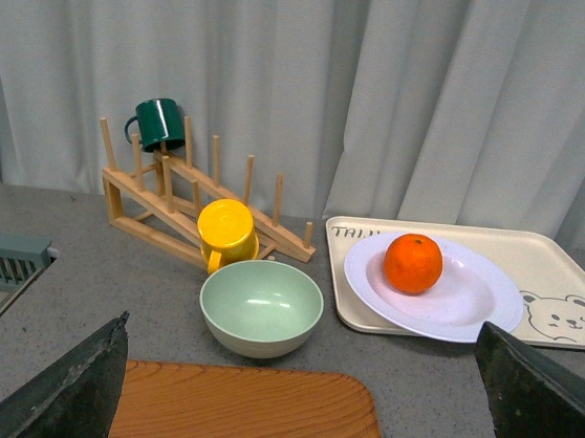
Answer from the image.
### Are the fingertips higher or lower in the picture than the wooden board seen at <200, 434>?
higher

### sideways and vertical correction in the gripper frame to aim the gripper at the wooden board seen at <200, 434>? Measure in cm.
6.3 left, 25.6 down

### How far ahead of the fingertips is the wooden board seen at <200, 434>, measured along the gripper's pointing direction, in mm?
165

